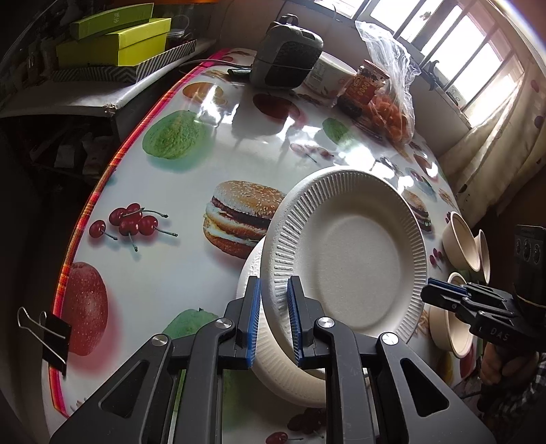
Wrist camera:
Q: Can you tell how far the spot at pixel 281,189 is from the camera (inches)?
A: Roughly 8.8 in.
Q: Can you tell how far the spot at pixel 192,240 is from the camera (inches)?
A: Roughly 6.6 in.
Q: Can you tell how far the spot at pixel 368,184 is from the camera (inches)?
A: Roughly 6.6 in.
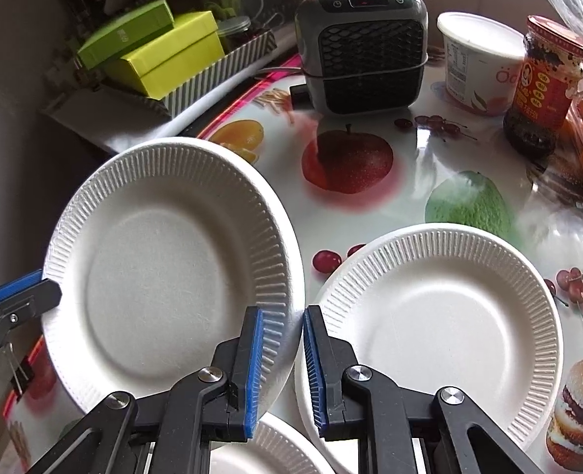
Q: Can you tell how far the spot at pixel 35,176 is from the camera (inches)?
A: Roughly 28.0 in.
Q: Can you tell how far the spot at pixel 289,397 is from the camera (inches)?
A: Roughly 6.7 in.
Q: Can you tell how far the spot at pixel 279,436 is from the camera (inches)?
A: Roughly 5.8 in.
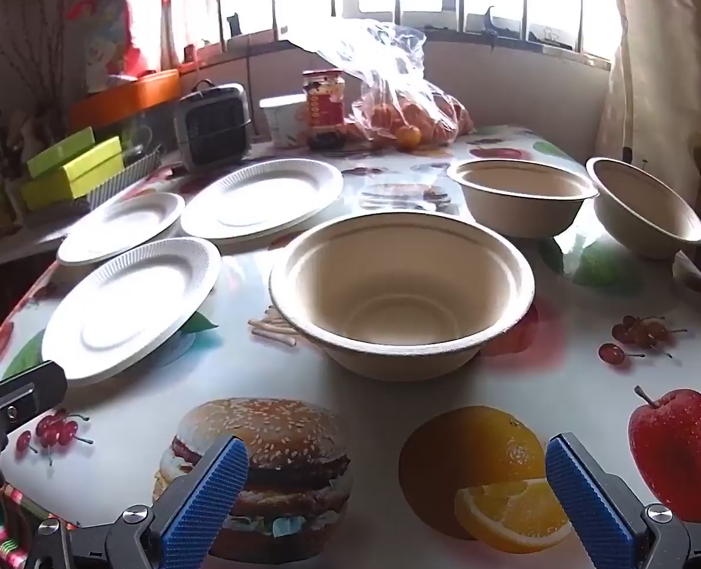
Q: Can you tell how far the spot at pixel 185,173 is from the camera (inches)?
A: Roughly 21.7 in.
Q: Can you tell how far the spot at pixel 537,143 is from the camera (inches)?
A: Roughly 21.0 in.
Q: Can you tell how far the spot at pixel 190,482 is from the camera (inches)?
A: Roughly 3.1 in.
